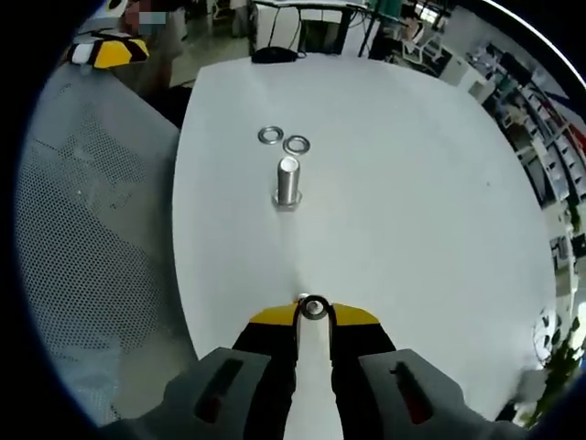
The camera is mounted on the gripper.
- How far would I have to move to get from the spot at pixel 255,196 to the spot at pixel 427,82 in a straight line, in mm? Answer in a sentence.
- The distance from the spot at pixel 255,196 to the spot at pixel 427,82 is 713 mm.
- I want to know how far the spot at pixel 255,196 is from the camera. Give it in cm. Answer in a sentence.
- The spot at pixel 255,196 appears at a camera distance of 22.1 cm.
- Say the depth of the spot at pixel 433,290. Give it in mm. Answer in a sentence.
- In this image, the depth of the spot at pixel 433,290 is roughly 202 mm.
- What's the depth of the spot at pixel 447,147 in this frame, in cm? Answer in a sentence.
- The distance from the camera to the spot at pixel 447,147 is 31.2 cm.
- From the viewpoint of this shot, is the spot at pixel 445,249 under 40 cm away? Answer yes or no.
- Yes.
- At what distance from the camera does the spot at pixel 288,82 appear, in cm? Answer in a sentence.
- From the lens, the spot at pixel 288,82 is about 31.9 cm away.
